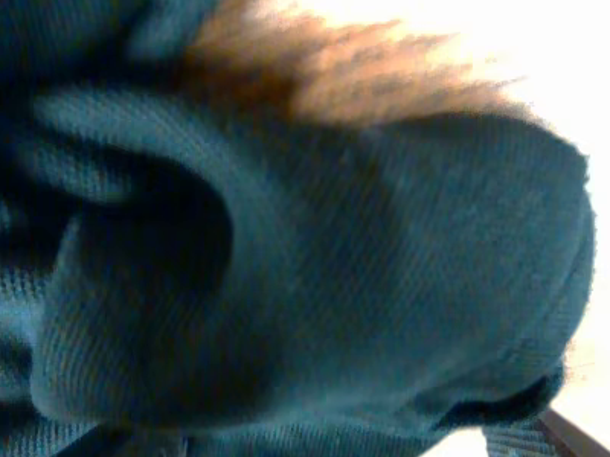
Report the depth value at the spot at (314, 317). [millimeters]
That's 70 millimeters.

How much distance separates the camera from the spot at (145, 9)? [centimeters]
7.1 centimeters from the camera.

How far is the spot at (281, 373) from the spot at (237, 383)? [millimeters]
Close to 6 millimeters.

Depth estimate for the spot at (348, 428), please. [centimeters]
Maybe 9.7 centimeters.

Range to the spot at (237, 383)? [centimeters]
7.3 centimeters, roughly.

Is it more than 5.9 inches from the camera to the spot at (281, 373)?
Nope.

